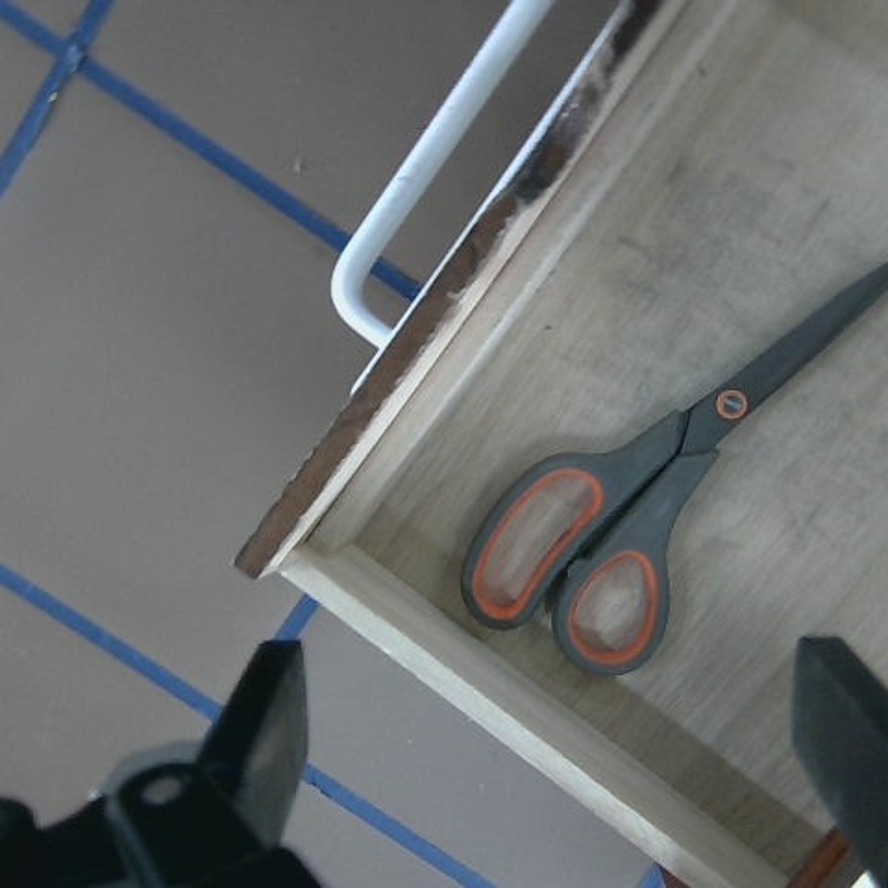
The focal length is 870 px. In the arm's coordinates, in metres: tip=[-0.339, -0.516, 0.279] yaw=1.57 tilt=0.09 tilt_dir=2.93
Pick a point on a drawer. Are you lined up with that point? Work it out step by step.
Drawer: pixel (746, 152)
Spot straight below the gripper: (522, 501)
Offset right in the picture: about 0.080 m
Offset up in the picture: about 0.122 m
Picture right, in the arm's axes = (cos(yaw), sin(yaw)) = (cos(1.57), sin(1.57)) = (0.001, 1.000)
Picture up, in the arm's axes = (-sin(yaw), cos(yaw)) = (-1.000, 0.001)
Move = offset right * picture right + offset up * picture up = 0.080 * (0.001, 1.000) + 0.122 * (-1.000, 0.001) = (-0.122, 0.080) m
Target = tip + move = (-0.339, -0.516) + (-0.122, 0.080) = (-0.461, -0.436) m
Distance to move = sqrt((-0.122)^2 + 0.080^2) = 0.146 m
Lined up (within 0.02 m)? 0.146 >= 0.02, so no
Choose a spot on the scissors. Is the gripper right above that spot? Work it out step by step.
Scissors: pixel (574, 537)
Spot straight below the gripper: (522, 501)
Offset right in the picture: about 0.018 m
Offset up in the picture: about -0.013 m
Picture right, in the arm's axes = (cos(yaw), sin(yaw)) = (cos(1.57), sin(1.57)) = (0.001, 1.000)
Picture up, in the arm's axes = (-sin(yaw), cos(yaw)) = (-1.000, 0.001)
Move = offset right * picture right + offset up * picture up = 0.018 * (0.001, 1.000) + (-0.013) * (-1.000, 0.001) = (0.013, 0.018) m
Target = tip + move = (-0.339, -0.516) + (0.013, 0.018) = (-0.326, -0.498) m
Distance to move = sqrt(0.013^2 + 0.018^2) = 0.022 m
Lined up (within 0.02 m)? 0.022 >= 0.02, so no
